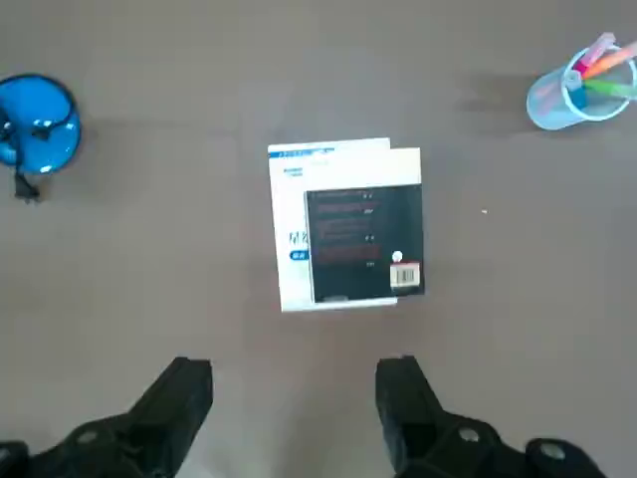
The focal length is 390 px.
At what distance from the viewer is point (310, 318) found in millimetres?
615

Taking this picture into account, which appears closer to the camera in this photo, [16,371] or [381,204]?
[381,204]

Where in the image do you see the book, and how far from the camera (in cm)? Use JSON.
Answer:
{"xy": [363, 242], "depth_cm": 54.9}

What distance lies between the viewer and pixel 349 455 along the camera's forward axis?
0.650 m

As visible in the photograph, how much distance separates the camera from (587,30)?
55.0 cm

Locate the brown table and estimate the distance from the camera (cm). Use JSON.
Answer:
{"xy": [150, 290], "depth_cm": 61.2}

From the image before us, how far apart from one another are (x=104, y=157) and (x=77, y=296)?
0.743 feet

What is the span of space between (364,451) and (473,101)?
589mm

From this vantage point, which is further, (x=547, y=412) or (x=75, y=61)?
(x=547, y=412)

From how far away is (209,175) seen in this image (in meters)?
0.585

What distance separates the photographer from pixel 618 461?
2.123 feet

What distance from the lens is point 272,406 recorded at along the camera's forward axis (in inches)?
25.13

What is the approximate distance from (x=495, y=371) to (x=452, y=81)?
463mm

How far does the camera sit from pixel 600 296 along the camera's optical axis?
606 mm

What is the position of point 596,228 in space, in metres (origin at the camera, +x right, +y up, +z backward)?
(0.426, 0.023, -0.591)

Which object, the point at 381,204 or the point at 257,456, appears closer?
the point at 381,204

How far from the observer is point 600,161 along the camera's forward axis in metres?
0.576

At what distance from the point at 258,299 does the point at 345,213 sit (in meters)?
0.200

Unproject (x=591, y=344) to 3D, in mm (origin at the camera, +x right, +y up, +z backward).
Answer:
(438, -164, -618)
